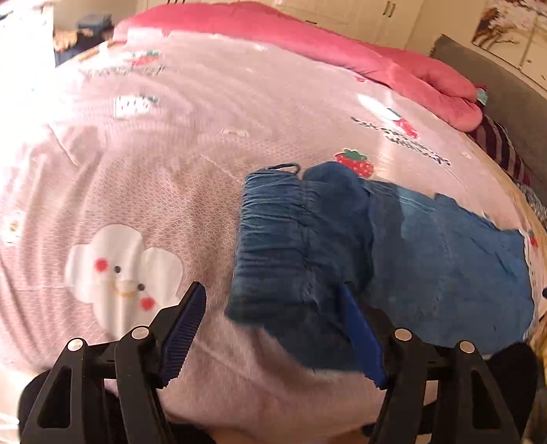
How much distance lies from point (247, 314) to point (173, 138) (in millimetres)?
196

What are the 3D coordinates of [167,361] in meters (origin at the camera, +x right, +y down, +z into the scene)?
(-0.034, 0.045, 0.063)

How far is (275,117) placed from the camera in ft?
1.009

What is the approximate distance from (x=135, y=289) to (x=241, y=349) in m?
0.077

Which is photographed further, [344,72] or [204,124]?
[344,72]

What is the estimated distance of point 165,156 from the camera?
203 mm

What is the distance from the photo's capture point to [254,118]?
293 millimetres

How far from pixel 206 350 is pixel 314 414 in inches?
3.43

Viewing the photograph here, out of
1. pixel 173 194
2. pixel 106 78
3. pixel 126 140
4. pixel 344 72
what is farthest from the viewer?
pixel 344 72

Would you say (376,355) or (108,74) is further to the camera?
(108,74)

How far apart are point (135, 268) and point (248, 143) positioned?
17.5 centimetres

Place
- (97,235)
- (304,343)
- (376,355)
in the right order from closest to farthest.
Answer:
1. (376,355)
2. (304,343)
3. (97,235)

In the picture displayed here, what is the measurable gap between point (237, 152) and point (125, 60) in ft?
1.487

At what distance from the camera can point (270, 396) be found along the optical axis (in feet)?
0.392

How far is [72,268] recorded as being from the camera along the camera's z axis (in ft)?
0.387

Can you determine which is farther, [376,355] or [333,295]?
[333,295]

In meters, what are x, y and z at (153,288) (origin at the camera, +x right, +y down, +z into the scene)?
(-0.076, 0.042, 0.134)

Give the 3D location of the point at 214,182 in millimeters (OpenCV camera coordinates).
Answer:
(-50, -33, 198)

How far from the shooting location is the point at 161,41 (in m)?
0.493

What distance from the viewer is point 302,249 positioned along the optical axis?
123 mm

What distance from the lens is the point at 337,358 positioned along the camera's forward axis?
0.113 meters

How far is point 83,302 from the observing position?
0.365 feet

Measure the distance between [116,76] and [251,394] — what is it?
0.504m
